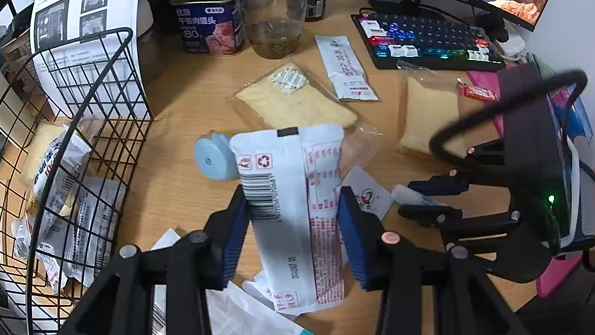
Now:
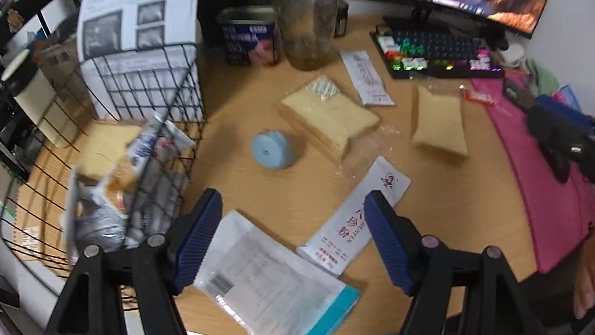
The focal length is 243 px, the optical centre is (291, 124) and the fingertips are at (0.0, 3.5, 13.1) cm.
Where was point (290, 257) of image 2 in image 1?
[235, 292]
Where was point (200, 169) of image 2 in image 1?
[141, 176]
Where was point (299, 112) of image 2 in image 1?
[256, 109]
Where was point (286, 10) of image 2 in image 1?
out of view
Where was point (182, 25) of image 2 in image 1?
[124, 9]
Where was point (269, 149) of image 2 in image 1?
[212, 156]
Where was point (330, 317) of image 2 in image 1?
out of view
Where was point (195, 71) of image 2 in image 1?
[135, 62]
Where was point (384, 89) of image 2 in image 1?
[365, 81]
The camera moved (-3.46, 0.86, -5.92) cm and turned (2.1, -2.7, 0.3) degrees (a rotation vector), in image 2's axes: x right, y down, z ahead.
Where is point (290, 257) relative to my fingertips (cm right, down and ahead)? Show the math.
In image 1: (235, 292)
Lens distortion: too large to triangulate
Estimated depth ≈ 20.5 cm
Right of the camera ≈ -0.1 cm
Down from the camera ≈ 12.5 cm
From the fingertips = (right, down, depth) − fingertips = (-0.1, 12.5, 20.5) − (0.0, 3.5, 13.1) = (-0.1, 9.0, 7.4) cm
Between the fingers? no
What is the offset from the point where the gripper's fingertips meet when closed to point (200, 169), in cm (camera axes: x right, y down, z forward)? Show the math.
In image 1: (141, 176)
Lens distortion: too large to triangulate
Estimated depth ≈ 27.8 cm
Right of the camera ≈ -11.1 cm
Down from the camera ≈ 5.4 cm
From the fingertips = (right, down, depth) − fingertips = (-11.1, 5.4, 27.8) − (0.0, 3.5, 13.1) = (-11.1, 1.9, 14.7) cm
Between the fingers? no
